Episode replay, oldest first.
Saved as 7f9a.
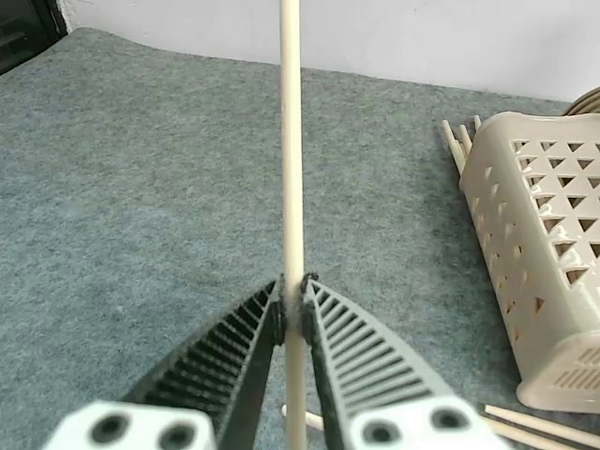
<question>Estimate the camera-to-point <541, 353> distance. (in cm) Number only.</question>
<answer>19.9</answer>
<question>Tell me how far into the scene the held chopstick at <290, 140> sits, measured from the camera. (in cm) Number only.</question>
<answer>13.0</answer>
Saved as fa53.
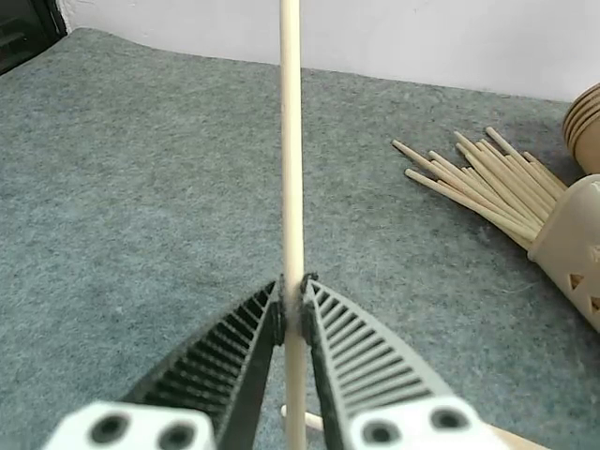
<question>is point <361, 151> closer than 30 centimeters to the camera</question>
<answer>No.</answer>
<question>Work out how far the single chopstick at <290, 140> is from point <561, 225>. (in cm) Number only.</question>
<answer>19.0</answer>
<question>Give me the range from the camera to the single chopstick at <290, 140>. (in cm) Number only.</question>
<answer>13.2</answer>
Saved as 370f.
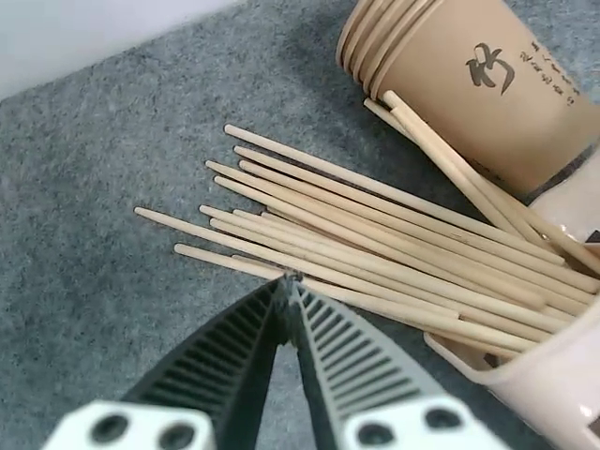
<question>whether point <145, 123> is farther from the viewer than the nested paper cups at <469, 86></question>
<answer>Yes.</answer>
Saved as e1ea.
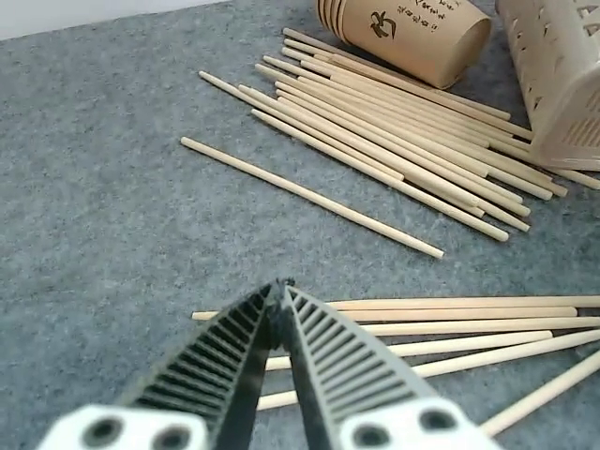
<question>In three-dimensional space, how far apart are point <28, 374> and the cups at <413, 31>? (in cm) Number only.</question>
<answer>30.8</answer>
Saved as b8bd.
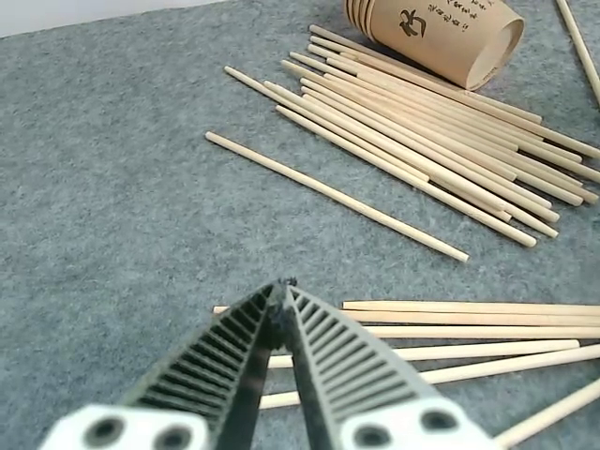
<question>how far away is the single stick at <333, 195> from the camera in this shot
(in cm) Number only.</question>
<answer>26.2</answer>
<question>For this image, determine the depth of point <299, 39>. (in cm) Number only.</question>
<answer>37.0</answer>
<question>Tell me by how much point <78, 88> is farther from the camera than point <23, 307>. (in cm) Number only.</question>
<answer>11.8</answer>
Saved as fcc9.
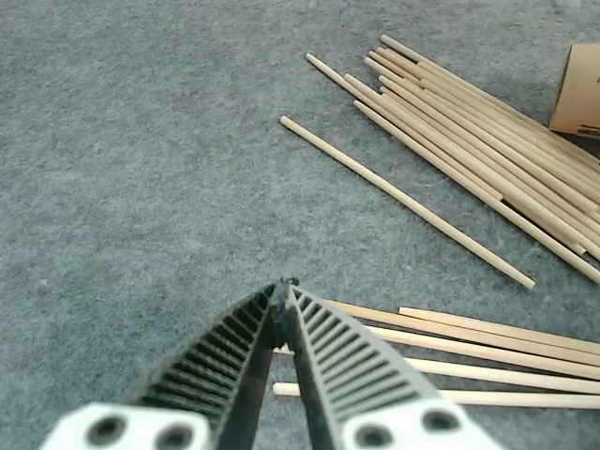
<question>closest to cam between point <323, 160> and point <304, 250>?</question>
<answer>point <304, 250></answer>
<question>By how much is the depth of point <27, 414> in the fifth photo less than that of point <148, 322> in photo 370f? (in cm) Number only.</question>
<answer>4.0</answer>
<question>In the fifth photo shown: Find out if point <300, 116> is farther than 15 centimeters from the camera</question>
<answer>Yes.</answer>
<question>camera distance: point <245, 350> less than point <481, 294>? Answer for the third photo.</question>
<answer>Yes.</answer>
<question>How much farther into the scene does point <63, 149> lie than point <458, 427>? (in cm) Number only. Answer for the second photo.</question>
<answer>30.4</answer>
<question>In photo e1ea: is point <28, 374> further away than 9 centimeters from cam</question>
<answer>Yes.</answer>
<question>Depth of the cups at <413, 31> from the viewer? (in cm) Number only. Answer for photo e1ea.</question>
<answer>28.6</answer>
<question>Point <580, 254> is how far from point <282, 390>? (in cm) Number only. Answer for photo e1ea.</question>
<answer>17.2</answer>
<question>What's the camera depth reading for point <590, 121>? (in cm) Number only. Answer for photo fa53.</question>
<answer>30.1</answer>
